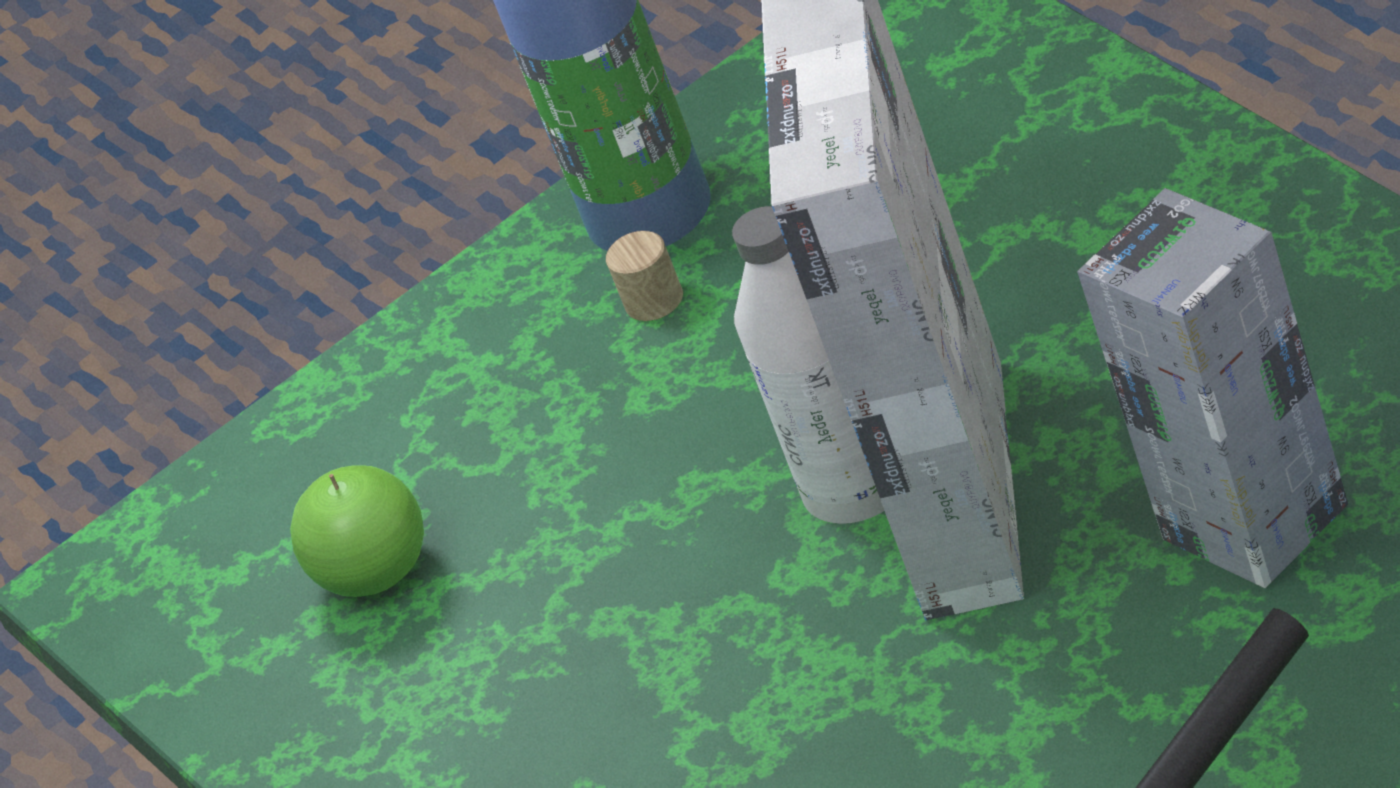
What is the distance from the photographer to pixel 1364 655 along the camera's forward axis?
8.336ft

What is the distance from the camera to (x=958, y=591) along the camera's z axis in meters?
2.632

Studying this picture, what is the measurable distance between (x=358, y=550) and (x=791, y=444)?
0.245 metres

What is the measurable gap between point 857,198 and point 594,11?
1.332ft

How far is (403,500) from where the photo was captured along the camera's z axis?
275.5 centimetres

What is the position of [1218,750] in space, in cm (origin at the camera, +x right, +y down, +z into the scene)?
(24.4, 16.8, 238.6)

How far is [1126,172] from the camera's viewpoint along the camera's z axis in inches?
112.50

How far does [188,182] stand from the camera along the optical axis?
15.025 feet

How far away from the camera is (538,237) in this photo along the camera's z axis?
2965 mm

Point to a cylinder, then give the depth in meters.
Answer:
(644,275), 2.858 meters

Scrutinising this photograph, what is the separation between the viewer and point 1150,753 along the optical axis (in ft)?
8.315

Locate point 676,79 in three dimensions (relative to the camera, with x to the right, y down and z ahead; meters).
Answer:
(-0.021, -0.278, 4.485)

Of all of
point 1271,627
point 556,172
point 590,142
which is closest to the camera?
point 1271,627

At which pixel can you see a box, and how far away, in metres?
(1214, 385), 2.503 metres

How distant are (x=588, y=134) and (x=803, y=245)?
42.0 cm

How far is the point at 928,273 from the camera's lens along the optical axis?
2553 millimetres

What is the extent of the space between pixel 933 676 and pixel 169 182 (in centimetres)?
208.9

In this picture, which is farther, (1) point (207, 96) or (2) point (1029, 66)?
(1) point (207, 96)

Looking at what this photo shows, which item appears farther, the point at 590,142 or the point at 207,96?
the point at 207,96
